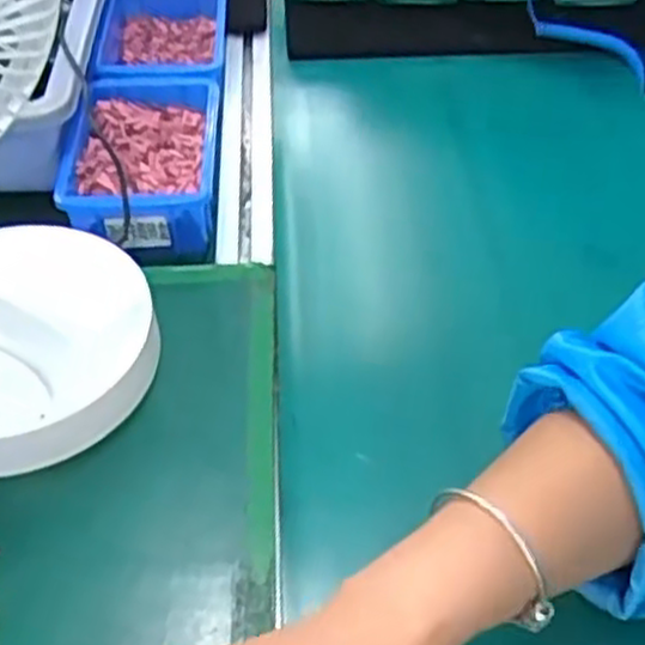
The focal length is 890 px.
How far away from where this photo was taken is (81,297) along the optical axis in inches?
19.26

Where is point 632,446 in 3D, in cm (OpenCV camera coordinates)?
(12.9, 5.2, 36.6)

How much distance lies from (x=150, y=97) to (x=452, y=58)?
0.908 ft

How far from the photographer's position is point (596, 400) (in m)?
0.378

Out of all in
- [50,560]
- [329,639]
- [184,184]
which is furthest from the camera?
[184,184]

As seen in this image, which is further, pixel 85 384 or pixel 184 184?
pixel 184 184

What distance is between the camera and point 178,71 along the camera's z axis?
65.2 cm

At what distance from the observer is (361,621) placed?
1.042 feet

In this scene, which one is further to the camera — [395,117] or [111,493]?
[395,117]

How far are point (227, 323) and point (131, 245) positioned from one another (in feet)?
0.363

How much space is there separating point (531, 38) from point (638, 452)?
0.502 m

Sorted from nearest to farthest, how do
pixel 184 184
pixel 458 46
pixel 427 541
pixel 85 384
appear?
pixel 427 541, pixel 85 384, pixel 184 184, pixel 458 46

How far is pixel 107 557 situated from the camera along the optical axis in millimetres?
411

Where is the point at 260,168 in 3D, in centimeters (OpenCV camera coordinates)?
(-4.6, -11.4, 65.5)

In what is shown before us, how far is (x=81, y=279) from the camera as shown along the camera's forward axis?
49.8cm

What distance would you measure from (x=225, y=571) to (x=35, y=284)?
20.1 centimetres

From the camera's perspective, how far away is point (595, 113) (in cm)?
77.5

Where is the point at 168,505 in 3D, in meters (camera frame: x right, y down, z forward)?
(-0.075, 0.090, 0.432)

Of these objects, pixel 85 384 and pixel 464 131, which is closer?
pixel 85 384

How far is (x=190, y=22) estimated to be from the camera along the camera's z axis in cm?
73.4

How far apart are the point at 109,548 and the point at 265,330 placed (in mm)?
160

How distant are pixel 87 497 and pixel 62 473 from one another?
2.0 cm

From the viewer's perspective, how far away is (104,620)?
0.391 meters
